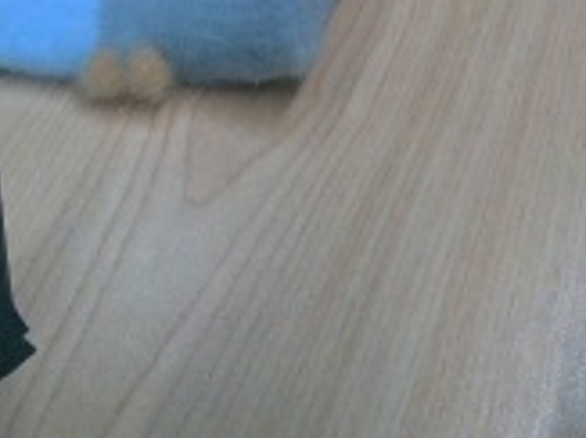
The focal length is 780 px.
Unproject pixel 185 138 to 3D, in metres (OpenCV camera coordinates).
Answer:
(-0.021, -0.016, 0.151)

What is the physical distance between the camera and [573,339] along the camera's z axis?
0.123m

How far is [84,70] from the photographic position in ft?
0.513

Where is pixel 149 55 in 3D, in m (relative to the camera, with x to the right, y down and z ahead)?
(-0.029, -0.033, 0.154)

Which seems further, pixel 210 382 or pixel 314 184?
pixel 314 184

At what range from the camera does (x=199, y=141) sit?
15.1 centimetres

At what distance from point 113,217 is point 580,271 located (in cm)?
8.2

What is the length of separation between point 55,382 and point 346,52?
0.087 metres

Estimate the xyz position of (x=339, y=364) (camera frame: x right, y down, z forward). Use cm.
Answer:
(0.7, 2.3, 12.3)

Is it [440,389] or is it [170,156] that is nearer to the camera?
[440,389]

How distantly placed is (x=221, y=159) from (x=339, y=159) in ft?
0.073

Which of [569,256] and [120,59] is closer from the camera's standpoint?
[569,256]

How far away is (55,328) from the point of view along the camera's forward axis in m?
0.130

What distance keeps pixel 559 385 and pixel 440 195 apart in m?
0.039

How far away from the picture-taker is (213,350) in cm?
12.6

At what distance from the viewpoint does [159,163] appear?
148 millimetres

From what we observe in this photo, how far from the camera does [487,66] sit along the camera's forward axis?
15.8 cm

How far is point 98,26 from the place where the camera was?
6.20 inches

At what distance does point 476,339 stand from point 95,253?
0.066m

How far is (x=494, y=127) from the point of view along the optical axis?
14.9 cm

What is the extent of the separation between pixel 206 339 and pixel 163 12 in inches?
2.64
